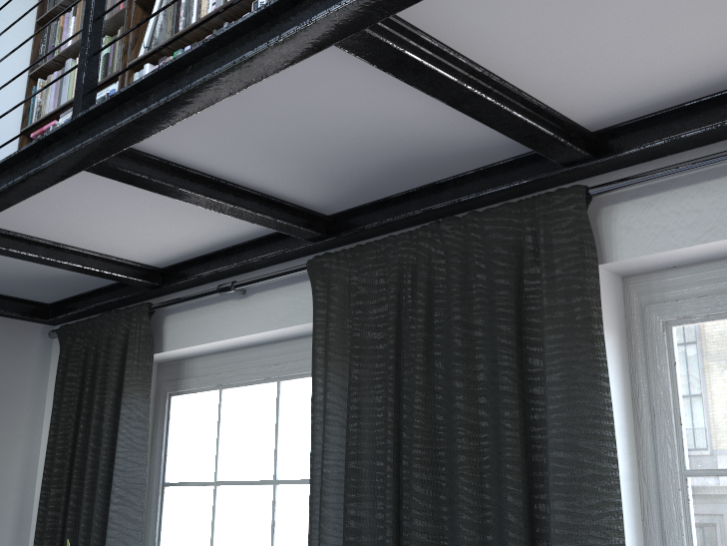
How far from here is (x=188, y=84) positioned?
173 centimetres

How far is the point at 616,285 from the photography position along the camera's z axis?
2.18 m

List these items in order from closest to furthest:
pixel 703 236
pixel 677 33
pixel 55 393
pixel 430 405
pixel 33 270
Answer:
1. pixel 677 33
2. pixel 703 236
3. pixel 430 405
4. pixel 33 270
5. pixel 55 393

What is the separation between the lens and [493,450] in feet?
6.87

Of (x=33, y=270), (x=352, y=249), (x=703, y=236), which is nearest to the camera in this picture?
(x=703, y=236)

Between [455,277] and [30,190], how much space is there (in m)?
1.13

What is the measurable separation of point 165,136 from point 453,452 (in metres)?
1.03

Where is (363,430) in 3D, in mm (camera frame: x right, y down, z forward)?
(-1, 418, 2367)

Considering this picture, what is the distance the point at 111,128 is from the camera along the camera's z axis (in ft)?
6.29

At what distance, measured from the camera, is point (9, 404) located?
3.73 metres

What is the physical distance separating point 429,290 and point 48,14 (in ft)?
8.84

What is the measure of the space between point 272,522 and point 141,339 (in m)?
0.85

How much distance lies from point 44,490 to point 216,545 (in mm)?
832

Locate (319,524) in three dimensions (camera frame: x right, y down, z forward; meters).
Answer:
(-0.12, 0.67, 2.38)

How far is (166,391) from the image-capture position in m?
3.43

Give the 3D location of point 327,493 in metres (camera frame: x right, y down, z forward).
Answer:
(-0.10, 0.59, 2.39)

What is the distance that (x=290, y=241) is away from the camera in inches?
111

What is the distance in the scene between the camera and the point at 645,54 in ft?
5.73

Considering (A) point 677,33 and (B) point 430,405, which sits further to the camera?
(B) point 430,405

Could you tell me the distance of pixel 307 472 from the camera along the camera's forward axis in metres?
2.84

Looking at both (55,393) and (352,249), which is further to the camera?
(55,393)

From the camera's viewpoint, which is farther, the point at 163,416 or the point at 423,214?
the point at 163,416

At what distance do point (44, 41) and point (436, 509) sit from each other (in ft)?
9.87
